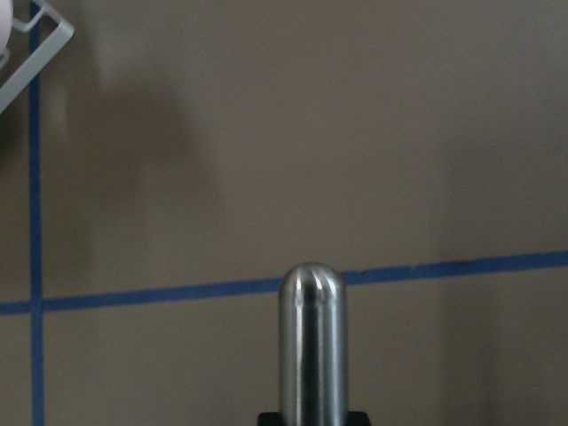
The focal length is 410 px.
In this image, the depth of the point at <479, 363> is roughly 0.246 metres.
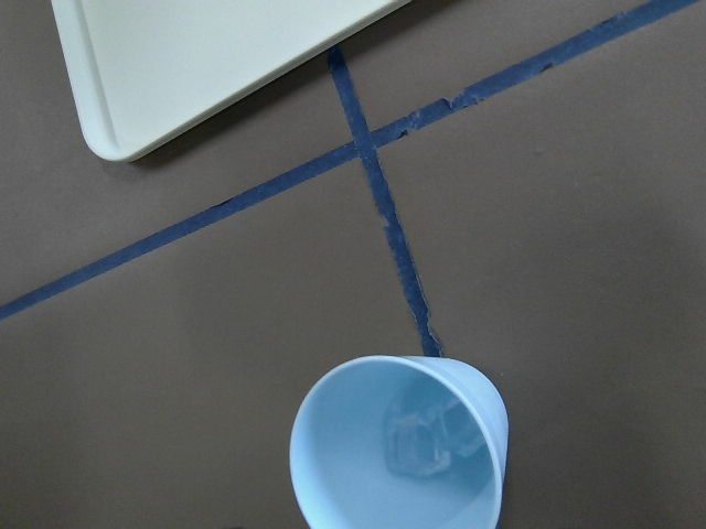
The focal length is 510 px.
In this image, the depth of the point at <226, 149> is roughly 0.309 metres.
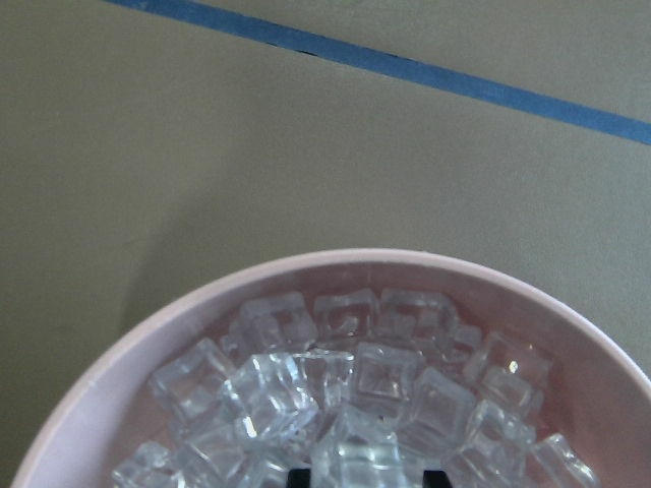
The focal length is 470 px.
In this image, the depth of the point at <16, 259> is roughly 0.215 metres.
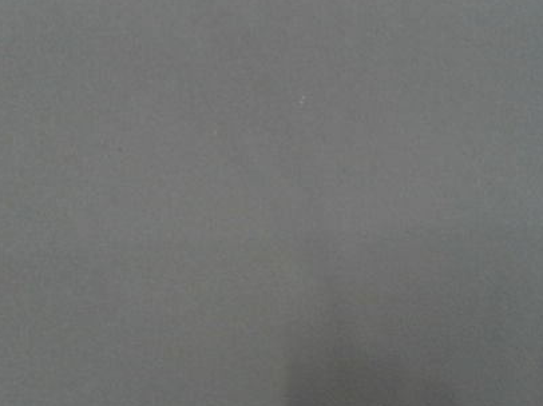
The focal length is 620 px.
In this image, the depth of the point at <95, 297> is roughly 0.175 metres.
